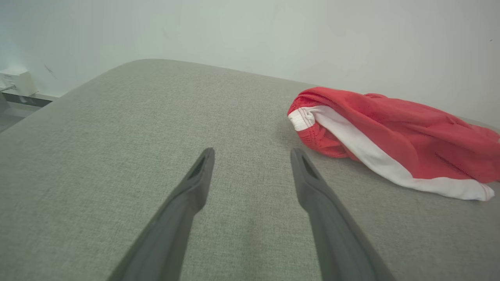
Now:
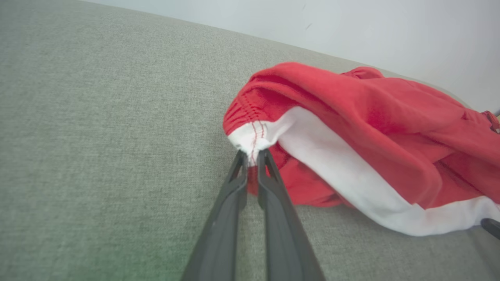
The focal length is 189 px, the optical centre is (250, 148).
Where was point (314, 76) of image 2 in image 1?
[325, 89]
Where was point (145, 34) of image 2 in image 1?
[240, 80]
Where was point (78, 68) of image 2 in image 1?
[214, 93]
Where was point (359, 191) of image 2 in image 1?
[352, 145]
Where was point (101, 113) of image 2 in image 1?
[227, 110]
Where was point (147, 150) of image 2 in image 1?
[247, 125]
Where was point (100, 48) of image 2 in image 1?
[221, 86]
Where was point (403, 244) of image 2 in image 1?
[393, 190]
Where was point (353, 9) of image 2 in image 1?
[382, 61]
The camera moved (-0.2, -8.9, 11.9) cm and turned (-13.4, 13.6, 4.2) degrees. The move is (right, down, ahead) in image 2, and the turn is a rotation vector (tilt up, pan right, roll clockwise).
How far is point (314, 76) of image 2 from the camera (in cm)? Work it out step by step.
Same point in image 1: (325, 89)
Lens distortion: small
Corrected for the turn = (325, 89) rotated by (13.4, -13.6, -4.2) degrees = (276, 37)
Parallax in y = 37 - 76 = -39 px
Pixels from centre = 37 - 148 = -111 px
Depth = (focal length × move down - pixels from centre × move ahead) / parallax = (189 × (-8.9) - (-111) × 11.9) / (-39) = (-1682.1 - (-1320.9)) / (-39) = -361.2 / (-39) = 9.3 cm
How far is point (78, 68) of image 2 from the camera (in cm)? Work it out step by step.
Same point in image 1: (214, 93)
Lens distortion: too large to triangulate
Depth by eye ≈ 14.0 cm
